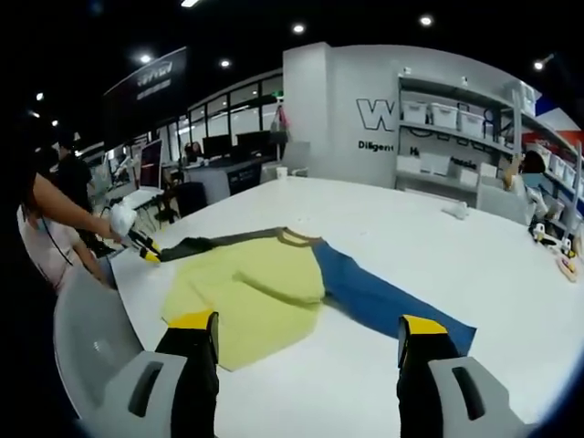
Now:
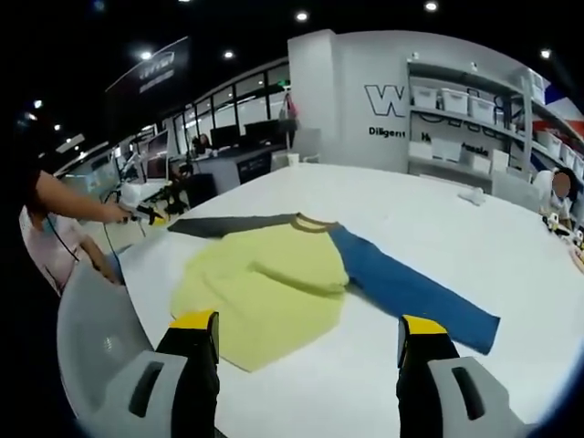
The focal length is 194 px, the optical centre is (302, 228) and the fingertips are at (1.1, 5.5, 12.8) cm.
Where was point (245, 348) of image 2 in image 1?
[228, 350]
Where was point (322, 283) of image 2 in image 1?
[300, 295]
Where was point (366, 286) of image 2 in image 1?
[342, 299]
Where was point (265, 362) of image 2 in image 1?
[245, 363]
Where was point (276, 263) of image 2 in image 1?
[261, 274]
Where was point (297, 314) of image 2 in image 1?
[277, 322]
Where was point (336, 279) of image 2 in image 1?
[313, 292]
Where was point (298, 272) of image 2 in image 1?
[280, 284]
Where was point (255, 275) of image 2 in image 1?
[240, 284]
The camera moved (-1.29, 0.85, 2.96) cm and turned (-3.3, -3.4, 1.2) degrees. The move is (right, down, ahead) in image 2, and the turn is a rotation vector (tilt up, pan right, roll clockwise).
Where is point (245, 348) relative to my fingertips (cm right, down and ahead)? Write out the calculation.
Match in image 1: (228, 350)
Lens distortion: too large to triangulate
Depth by eye ~ 23.1 cm
Right of the camera ~ -8.3 cm
Down from the camera ~ 17.3 cm
Offset = (right, down, depth) - fingertips = (-8.3, 17.3, 23.1) - (1.1, 5.5, 12.8) = (-9.4, 11.8, 10.3) cm
Would the fingertips close on that exact spot? no
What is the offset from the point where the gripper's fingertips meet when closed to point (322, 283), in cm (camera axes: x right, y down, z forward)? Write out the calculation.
Match in image 1: (300, 295)
Lens distortion: small
With the camera's turn undone = (300, 295) rotated by (3.3, 3.4, -1.2) degrees = (313, 283)
Shift in x = 313 - 322 = -9 px, too small to triangulate
Depth by eye ~ 31.4 cm
Right of the camera ~ 3.3 cm
Down from the camera ~ 9.2 cm
Offset = (right, down, depth) - fingertips = (3.3, 9.2, 31.4) - (1.1, 5.5, 12.8) = (2.2, 3.7, 18.6) cm
Would the fingertips close on that exact spot? no
